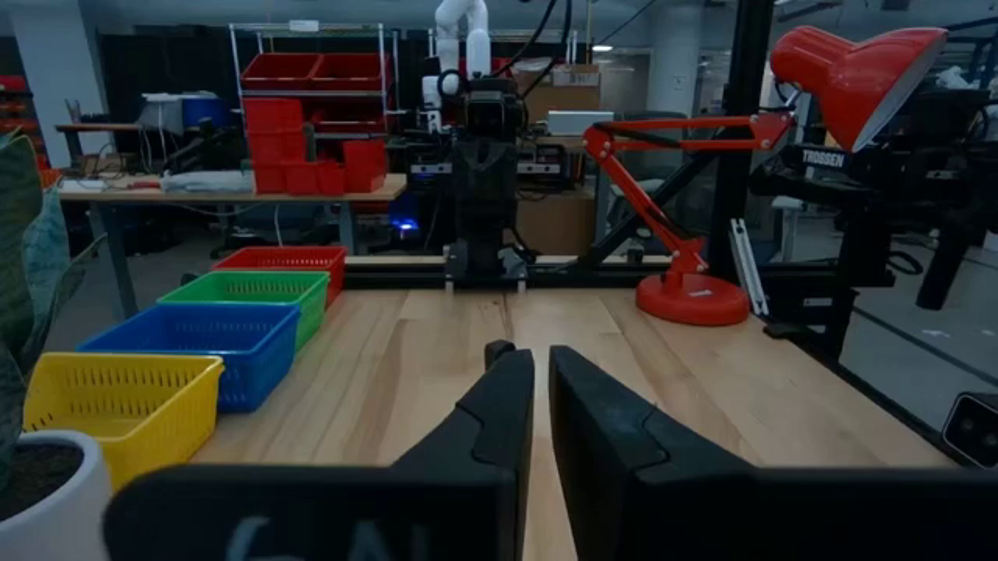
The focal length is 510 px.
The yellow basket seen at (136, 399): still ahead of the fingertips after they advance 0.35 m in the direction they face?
No.
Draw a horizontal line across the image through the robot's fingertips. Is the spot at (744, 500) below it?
Yes.
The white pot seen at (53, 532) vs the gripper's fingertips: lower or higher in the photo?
Lower.
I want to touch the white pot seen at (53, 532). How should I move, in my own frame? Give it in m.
Left by 0.227 m, down by 0.139 m and forward by 0.089 m.
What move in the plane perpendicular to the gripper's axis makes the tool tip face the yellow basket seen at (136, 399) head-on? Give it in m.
Left by 0.315 m and down by 0.175 m.
